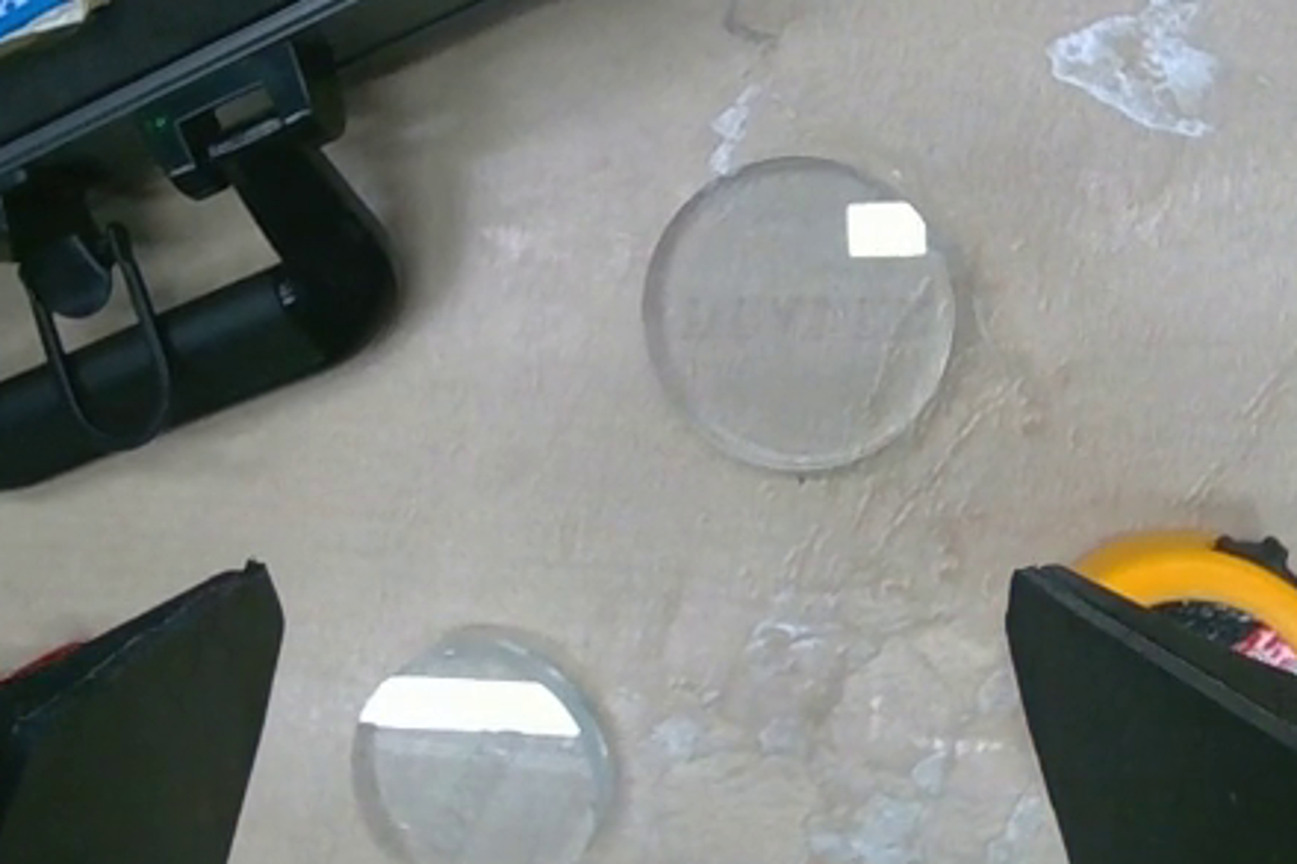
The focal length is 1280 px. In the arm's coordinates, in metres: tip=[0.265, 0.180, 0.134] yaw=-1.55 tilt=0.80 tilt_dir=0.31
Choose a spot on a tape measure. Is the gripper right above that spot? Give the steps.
Tape measure: pixel (1215, 582)
Where the gripper would land: (810, 464)
Error right in the picture ≈ 0.076 m
Error up in the picture ≈ -0.018 m
Picture right, in the arm's axes = (cos(yaw), sin(yaw)) = (cos(-1.55), sin(-1.55)) = (0.021, -1.000)
Picture up, in the arm's axes = (-sin(yaw), cos(yaw)) = (1.000, 0.021)
Move = error right × picture right + error up × picture up = 0.076 × (0.021, -1.000) + (-0.018) × (1.000, 0.021) = (-0.016, -0.076) m
Target = tip + move = (0.265, 0.180) + (-0.016, -0.076) = (0.249, 0.104) m
Distance to move = √((-0.016)² + (-0.076)²) = 0.078 m
Lined up (within 0.02 m)? 0.078 ≥ 0.02, so no
